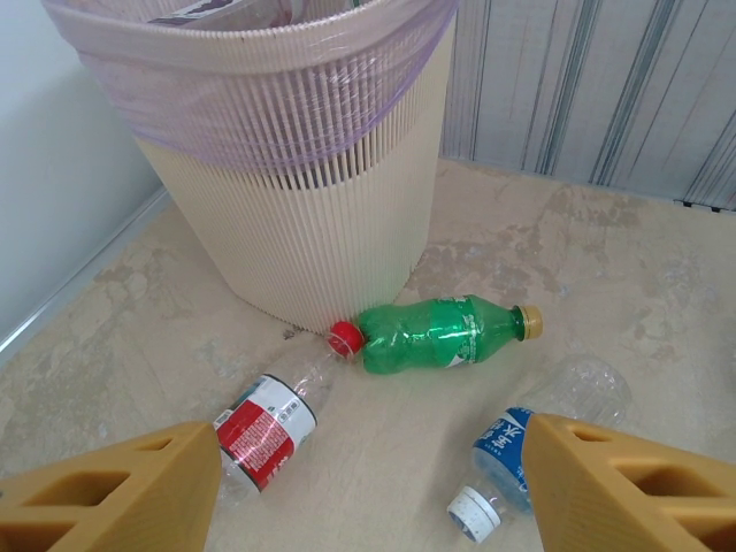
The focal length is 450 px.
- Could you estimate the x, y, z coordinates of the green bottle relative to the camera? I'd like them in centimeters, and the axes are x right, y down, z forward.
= 6.7, 5.0, 37.8
